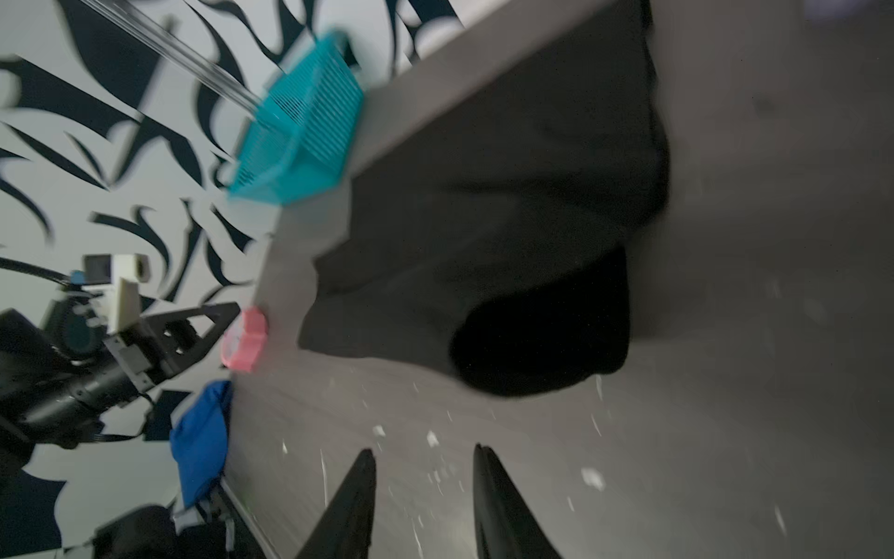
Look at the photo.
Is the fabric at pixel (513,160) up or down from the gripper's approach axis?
Move the gripper up.
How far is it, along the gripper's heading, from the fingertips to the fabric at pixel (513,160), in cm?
25.7 centimeters from the fingertips.
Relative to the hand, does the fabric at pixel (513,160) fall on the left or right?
Right, no doubt.
